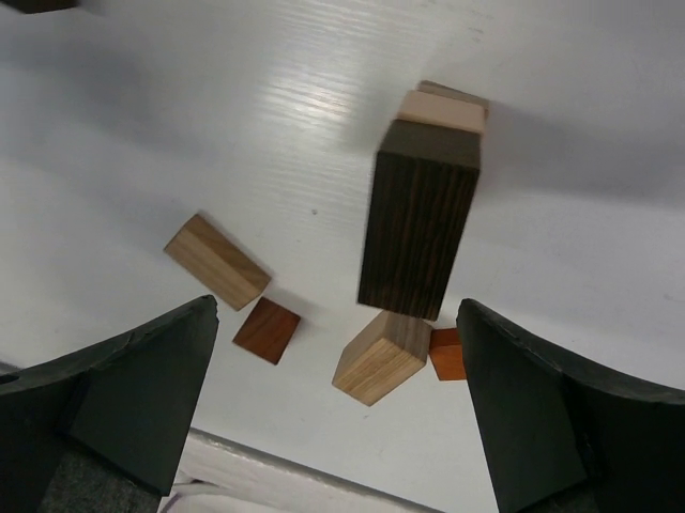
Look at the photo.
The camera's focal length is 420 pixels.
From this vantage point, how far off is the wood block tower at (419, 231)? Round it. Reply in plain English. I'd say 13 cm.
From this vantage point, how far off is the spot at pixel (495, 438)? Round it. Reply in plain English. I'd say 11 cm.
From this vantage point, how far off is the spot at pixel (202, 404)? Round it. Reply in plain English. I'd say 38 cm.
From this vantage point, how far off is the spot at pixel (20, 254)? Round it. Reply in plain English. I'd say 32 cm.
From this vantage point, how far off is the spot at pixel (307, 219)? Round it. Reply in plain English. I'd say 23 cm.
From this vantage point, how far off is the spot at pixel (250, 492)? Round it. Reply in plain English. I'd say 45 cm.
